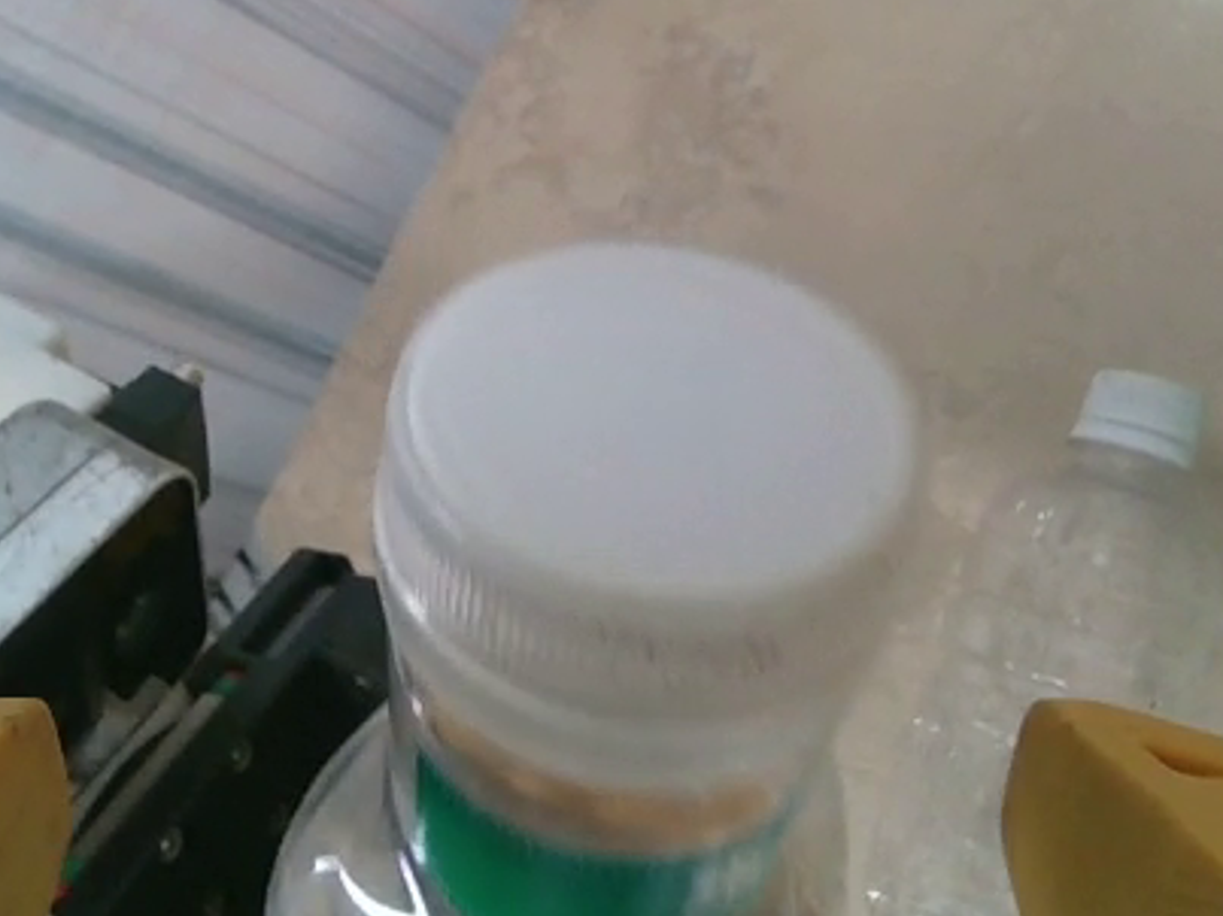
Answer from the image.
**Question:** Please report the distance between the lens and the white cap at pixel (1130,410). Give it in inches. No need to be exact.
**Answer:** 14 in

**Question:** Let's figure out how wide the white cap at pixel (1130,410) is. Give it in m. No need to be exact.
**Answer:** 0.02 m

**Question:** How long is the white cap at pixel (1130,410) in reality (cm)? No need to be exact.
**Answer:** 3 cm

